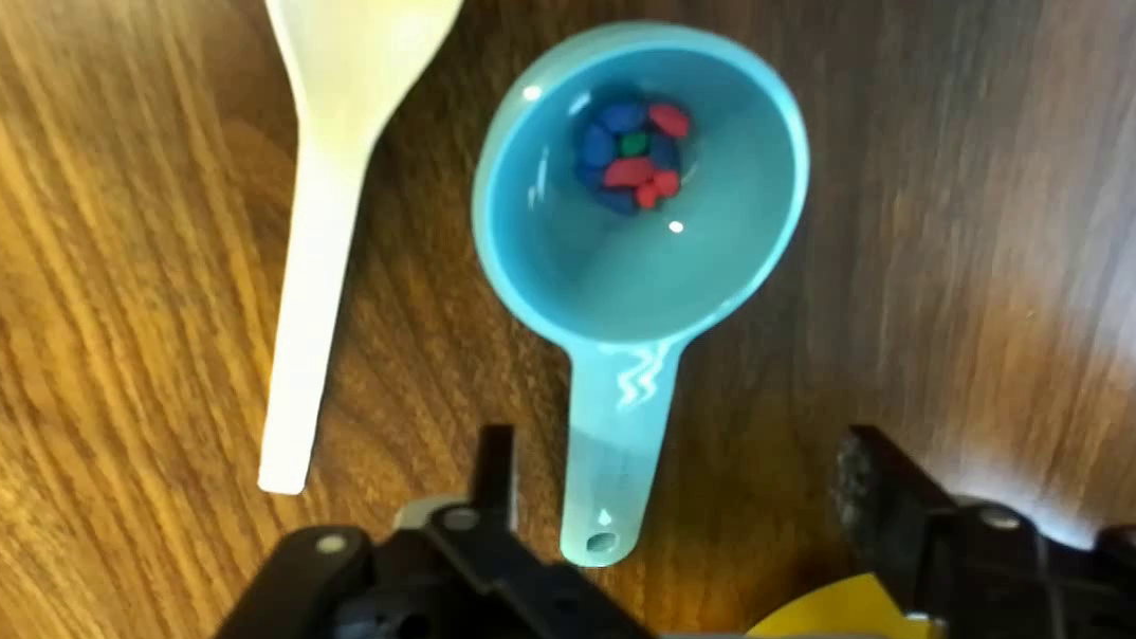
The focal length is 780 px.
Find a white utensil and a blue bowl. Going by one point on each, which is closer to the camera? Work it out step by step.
White utensil: at (360, 46), depth ≈ 14.5 cm
Blue bowl: at (614, 281), depth ≈ 16.8 cm
Compare the depths: 14.5 < 16.8
Closer: white utensil
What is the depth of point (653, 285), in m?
0.167
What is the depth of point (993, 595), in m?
0.095
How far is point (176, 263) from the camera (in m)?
0.169
